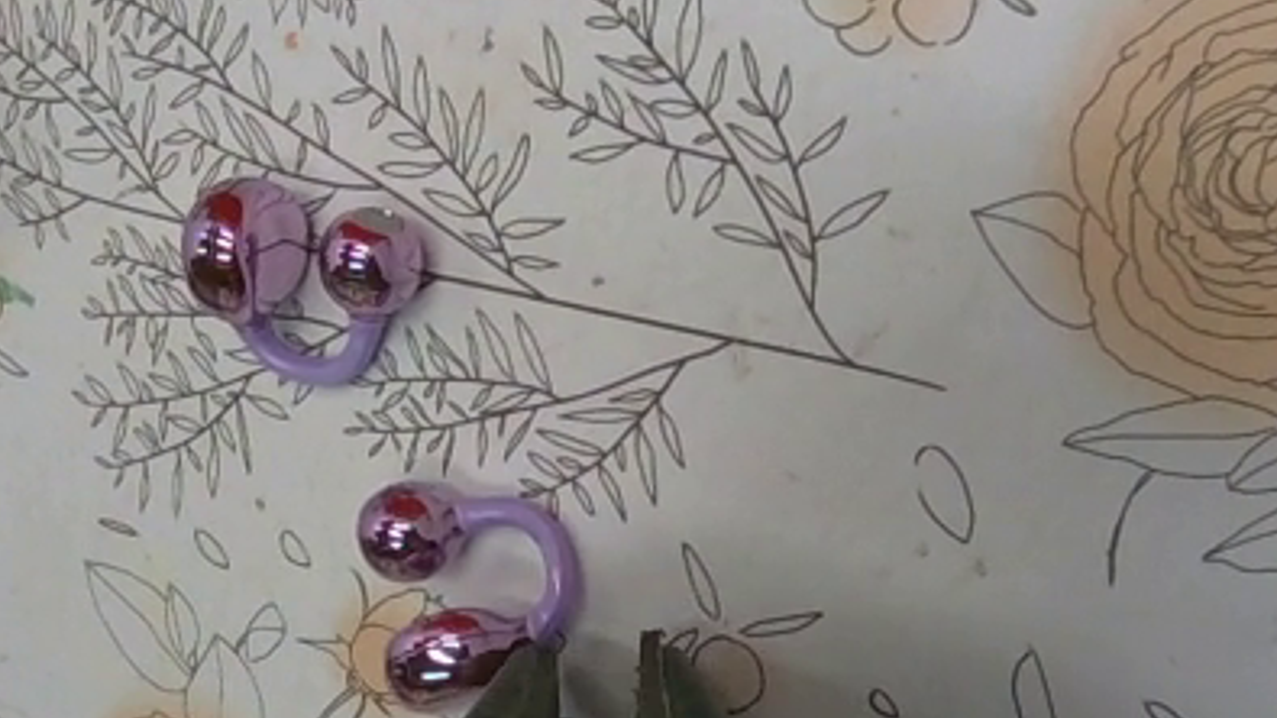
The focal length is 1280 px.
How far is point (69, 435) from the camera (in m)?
0.193
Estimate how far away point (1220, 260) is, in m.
0.120
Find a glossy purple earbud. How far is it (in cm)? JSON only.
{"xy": [244, 231], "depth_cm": 15.3}
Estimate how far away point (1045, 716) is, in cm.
13.4
